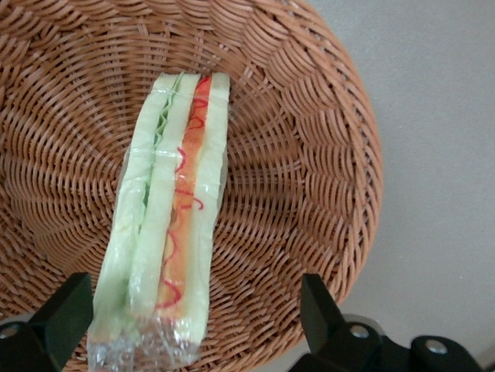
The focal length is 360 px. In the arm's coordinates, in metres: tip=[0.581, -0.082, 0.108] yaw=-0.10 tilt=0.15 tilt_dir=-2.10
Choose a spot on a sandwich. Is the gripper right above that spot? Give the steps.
Sandwich: at (169, 224)
Spot straight below the gripper: (199, 278)
Gap right in the picture ≈ -0.013 m
Gap up in the picture ≈ 0.024 m
Picture right, in the arm's axes = (cos(yaw), sin(yaw)) = (cos(-0.10), sin(-0.10)) = (0.995, -0.100)
Picture up, in the arm's axes = (-sin(yaw), cos(yaw)) = (0.100, 0.995)
Move = gap right * picture right + gap up * picture up = -0.013 * (0.995, -0.100) + 0.024 * (0.100, 0.995) = (-0.011, 0.025) m
Target = tip + move = (0.581, -0.082) + (-0.011, 0.025) = (0.570, -0.057) m
Length of the move = sqrt((-0.011)^2 + 0.025^2) = 0.027 m
Lined up (within 0.02 m)? 0.027 >= 0.02, so no
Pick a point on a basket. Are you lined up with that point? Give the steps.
Basket: at (315, 123)
Spot straight below the gripper: (199, 278)
Gap right in the picture ≈ 0.064 m
Gap up in the picture ≈ 0.058 m
Picture right, in the arm's axes = (cos(yaw), sin(yaw)) = (cos(-0.10), sin(-0.10)) = (0.995, -0.100)
Picture up, in the arm's axes = (-sin(yaw), cos(yaw)) = (0.100, 0.995)
Move = gap right * picture right + gap up * picture up = 0.064 * (0.995, -0.100) + 0.058 * (0.100, 0.995) = (0.069, 0.051) m
Target = tip + move = (0.581, -0.082) + (0.069, 0.051) = (0.650, -0.031) m
Length of the move = sqrt(0.069^2 + 0.051^2) = 0.086 m
Lined up (within 0.02 m)? 0.086 >= 0.02, so no
